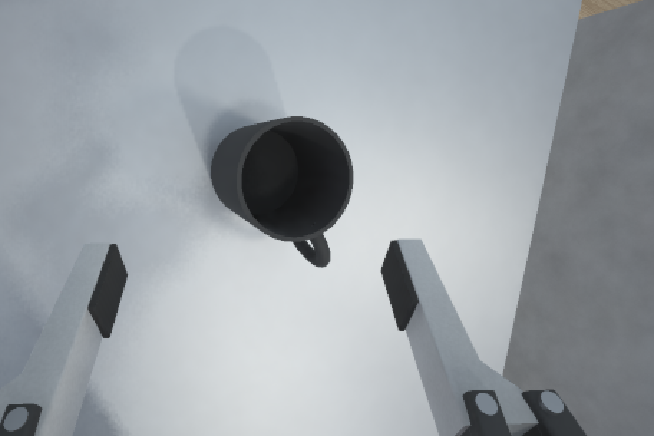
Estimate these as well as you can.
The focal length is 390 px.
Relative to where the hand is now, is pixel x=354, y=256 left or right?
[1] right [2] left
[1]
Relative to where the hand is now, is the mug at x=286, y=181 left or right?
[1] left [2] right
[2]
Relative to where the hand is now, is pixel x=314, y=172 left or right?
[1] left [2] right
[2]
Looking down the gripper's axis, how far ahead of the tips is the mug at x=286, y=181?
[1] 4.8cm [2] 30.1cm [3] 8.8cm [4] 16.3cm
[4]
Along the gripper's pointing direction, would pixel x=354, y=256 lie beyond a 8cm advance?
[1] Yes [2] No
[1]
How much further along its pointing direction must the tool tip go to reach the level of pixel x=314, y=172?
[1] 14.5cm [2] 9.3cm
[1]
